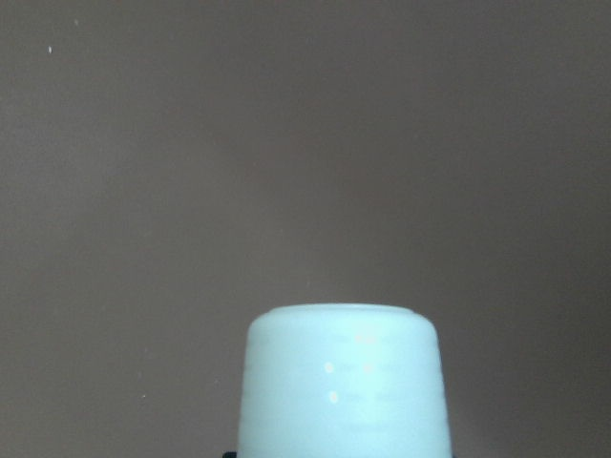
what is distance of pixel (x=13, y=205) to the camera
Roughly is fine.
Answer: I'd say 34 centimetres.
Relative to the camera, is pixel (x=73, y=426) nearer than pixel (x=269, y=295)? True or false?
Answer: false
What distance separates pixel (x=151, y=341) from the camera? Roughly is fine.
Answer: 36 centimetres from the camera.
